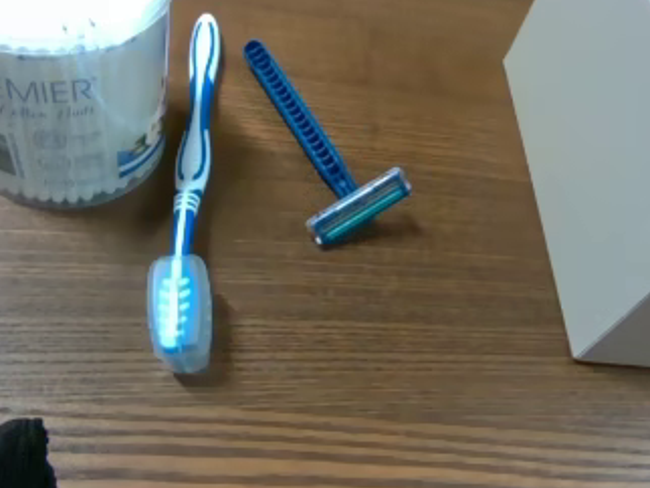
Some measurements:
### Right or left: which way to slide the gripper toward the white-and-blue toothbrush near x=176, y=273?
For the white-and-blue toothbrush near x=176, y=273, it's left.

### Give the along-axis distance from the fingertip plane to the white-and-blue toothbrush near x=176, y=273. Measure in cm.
About 11.3 cm.

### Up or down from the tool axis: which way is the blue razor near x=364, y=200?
In the end effector's frame, pointing straight at the blue razor near x=364, y=200 requires the gripper to move down.

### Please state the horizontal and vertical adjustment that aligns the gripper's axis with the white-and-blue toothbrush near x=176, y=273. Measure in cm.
Move the gripper 6.2 cm to the left and 3.7 cm down.

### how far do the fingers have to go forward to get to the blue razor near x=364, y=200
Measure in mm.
I'd say 168 mm.

